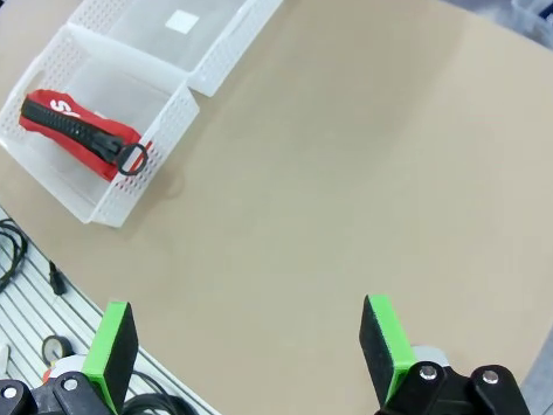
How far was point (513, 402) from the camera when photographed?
3.32 inches

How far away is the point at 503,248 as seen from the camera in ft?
1.369

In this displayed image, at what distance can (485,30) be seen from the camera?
1.603ft

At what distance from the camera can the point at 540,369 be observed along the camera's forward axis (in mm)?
1082

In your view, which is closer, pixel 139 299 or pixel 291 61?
pixel 139 299

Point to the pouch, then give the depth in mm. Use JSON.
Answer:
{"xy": [83, 132], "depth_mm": 462}

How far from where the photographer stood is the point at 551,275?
1.296 ft

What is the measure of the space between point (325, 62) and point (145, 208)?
301mm

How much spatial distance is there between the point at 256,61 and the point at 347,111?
14.9 centimetres

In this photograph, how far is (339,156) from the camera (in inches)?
19.30

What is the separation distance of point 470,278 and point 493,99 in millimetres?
218

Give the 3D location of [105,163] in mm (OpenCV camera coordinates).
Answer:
(-213, -55, 501)

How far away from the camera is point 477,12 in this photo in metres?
1.493

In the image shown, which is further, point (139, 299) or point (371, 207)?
point (139, 299)

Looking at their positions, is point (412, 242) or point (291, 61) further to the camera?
point (291, 61)

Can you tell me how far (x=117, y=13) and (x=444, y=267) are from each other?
24.97 inches

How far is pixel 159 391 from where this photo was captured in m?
0.594

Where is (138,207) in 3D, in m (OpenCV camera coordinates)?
(-0.179, 0.001, 0.533)
